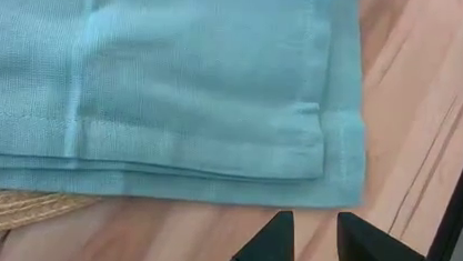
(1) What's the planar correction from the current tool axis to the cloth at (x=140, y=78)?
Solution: Go 67 millimeters to the left and 38 millimeters up.
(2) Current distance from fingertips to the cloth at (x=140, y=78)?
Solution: Distance is 93 millimeters.
